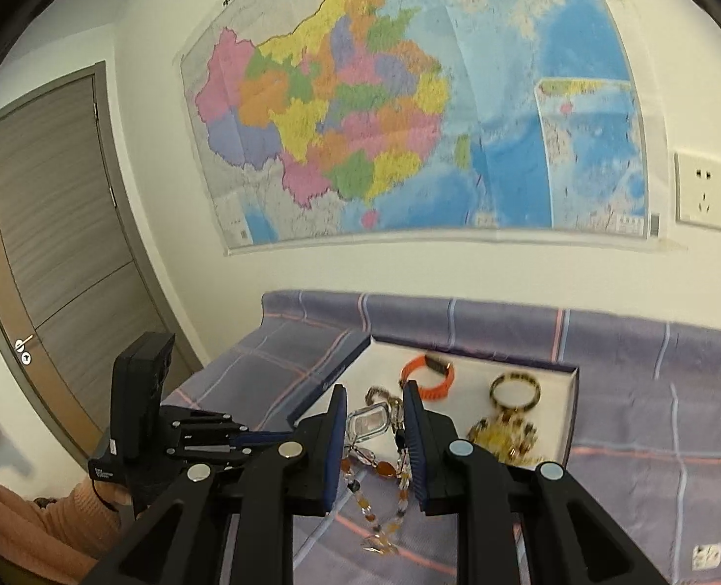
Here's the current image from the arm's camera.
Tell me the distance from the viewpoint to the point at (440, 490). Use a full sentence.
The scene depth at the point at (440, 490) is 0.060 m.

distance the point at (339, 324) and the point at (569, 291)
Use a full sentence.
In the real scene, the point at (339, 324) and the point at (569, 291) are separated by 0.412 m, point to point.

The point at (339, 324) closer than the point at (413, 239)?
Nope

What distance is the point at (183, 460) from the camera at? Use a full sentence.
The estimated depth of the point at (183, 460) from the camera is 0.163 m.

